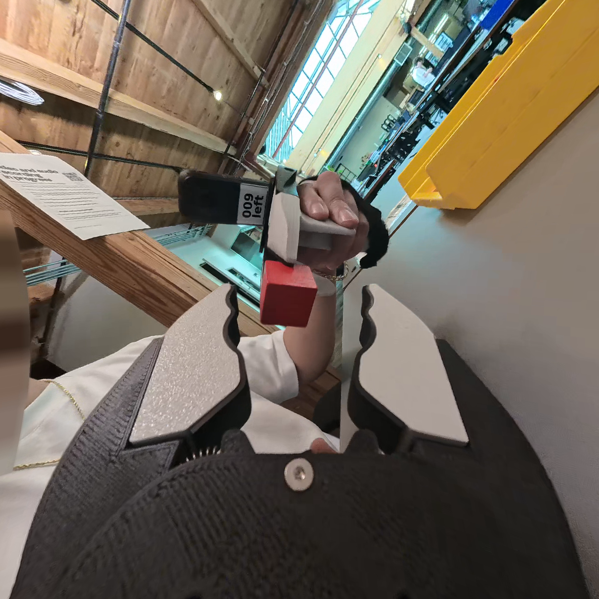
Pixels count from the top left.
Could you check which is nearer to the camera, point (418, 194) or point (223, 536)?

Point (223, 536), I think.

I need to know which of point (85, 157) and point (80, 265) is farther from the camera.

Point (85, 157) lies farther out.

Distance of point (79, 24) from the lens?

That's 204.2 cm.

